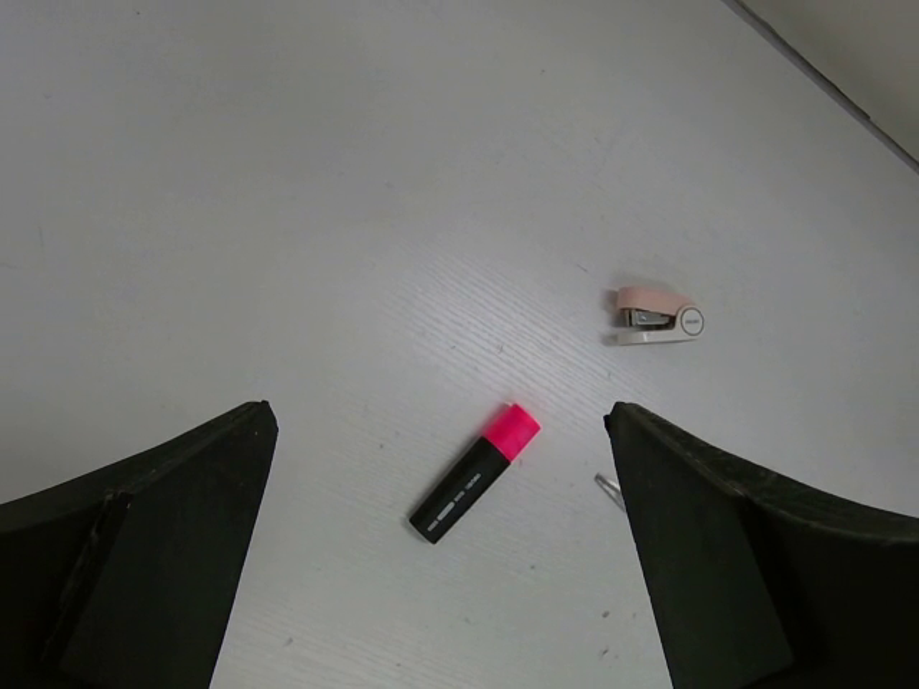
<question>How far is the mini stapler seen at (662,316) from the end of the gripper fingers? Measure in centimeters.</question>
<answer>Around 30.3 centimeters, I'd say.</answer>
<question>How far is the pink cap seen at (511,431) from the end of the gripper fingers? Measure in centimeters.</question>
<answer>Around 23.0 centimeters, I'd say.</answer>
